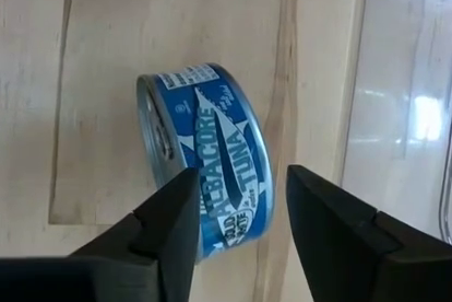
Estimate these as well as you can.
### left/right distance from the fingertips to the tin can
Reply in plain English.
Probably 0.6 in to the left.

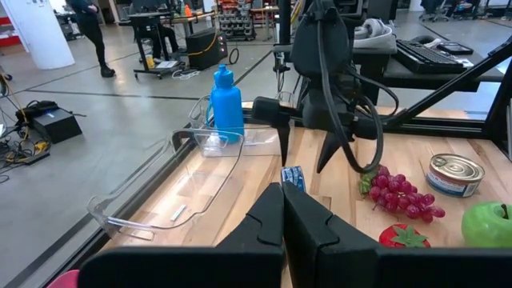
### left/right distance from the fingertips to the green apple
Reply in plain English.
Probably 11.9 in to the right.

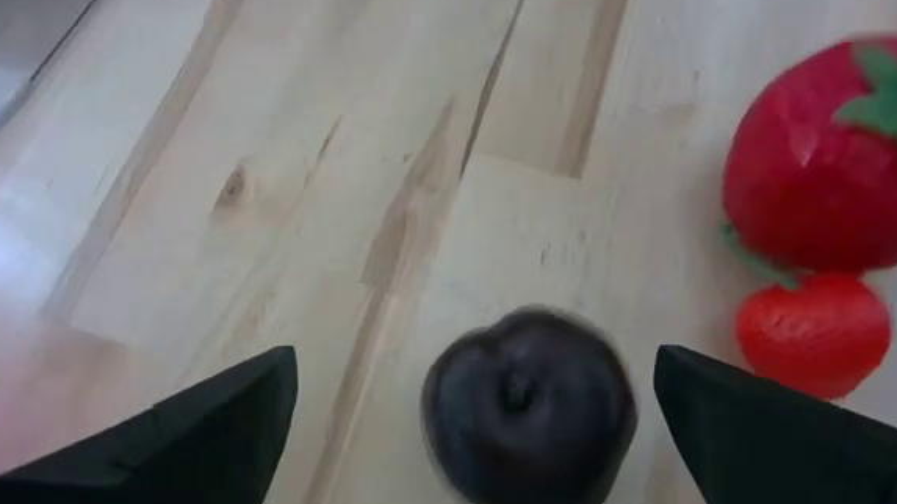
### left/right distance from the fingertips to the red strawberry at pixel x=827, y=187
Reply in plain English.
Probably 3.8 in to the right.

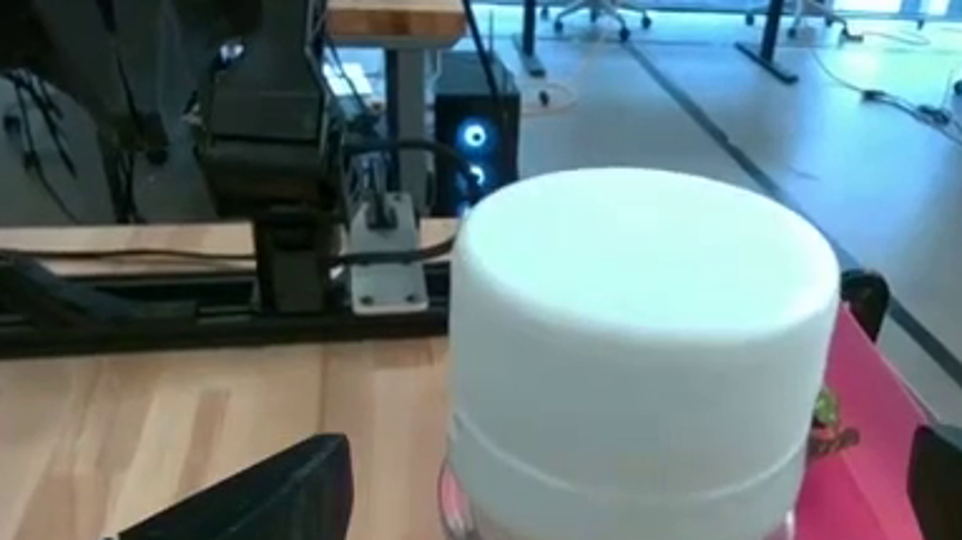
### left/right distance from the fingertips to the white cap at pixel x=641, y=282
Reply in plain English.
Probably 0.2 in to the left.

